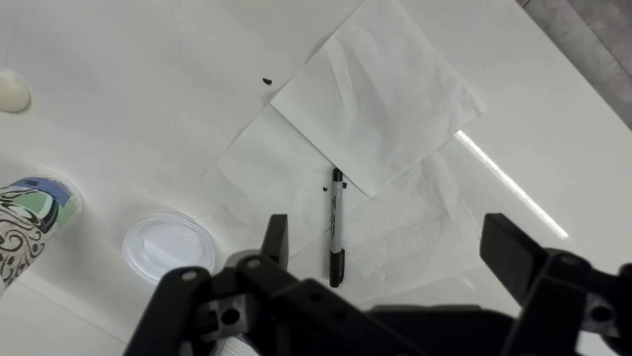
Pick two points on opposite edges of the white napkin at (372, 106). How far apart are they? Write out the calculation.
Actual span ≈ 12.1 cm
Opposite edges: (325, 156), (432, 46)
Apparent span = sqrt((432 - 325)^2 + (156 - 46)^2) = 153 px
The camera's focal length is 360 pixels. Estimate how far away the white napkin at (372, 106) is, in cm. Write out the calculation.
Distance from the camera = focal length * actual span / apparent span = 360 * 12.1 / 153 = 28.5 cm
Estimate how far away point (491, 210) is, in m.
0.33
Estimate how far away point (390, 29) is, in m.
0.27
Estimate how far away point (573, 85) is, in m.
0.27
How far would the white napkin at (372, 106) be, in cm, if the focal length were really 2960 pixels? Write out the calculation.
Distance from the camera = focal length * actual span / apparent span = 2960 * 12.1 / 153 = 234.1 cm
